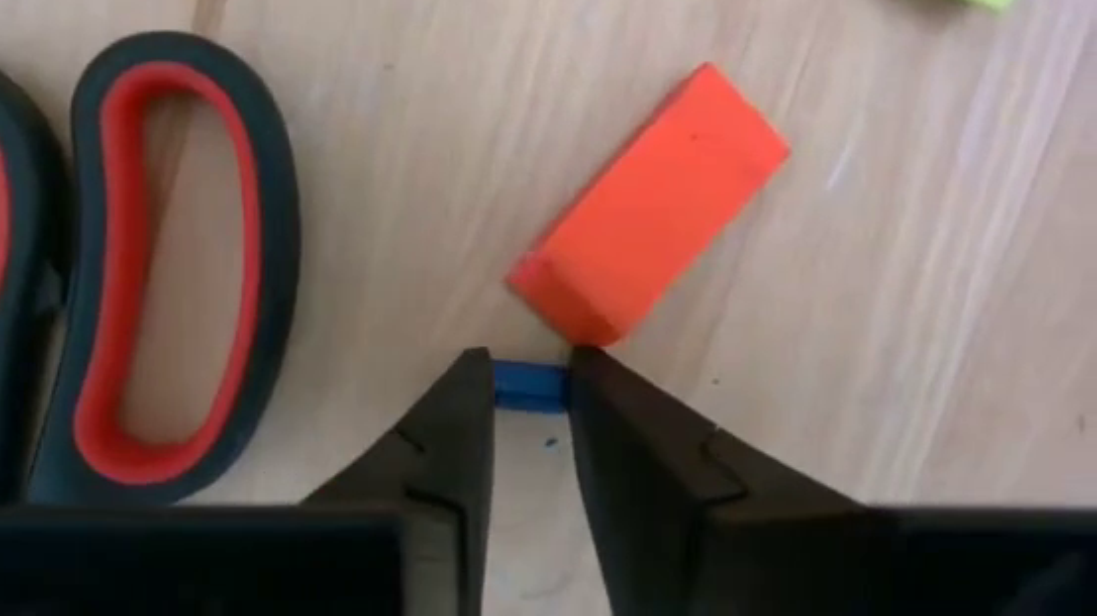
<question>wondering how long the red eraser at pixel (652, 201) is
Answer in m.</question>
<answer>0.045 m</answer>
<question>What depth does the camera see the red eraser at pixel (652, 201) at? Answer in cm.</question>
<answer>9.7 cm</answer>
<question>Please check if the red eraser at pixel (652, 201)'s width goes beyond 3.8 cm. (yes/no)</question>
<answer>no</answer>
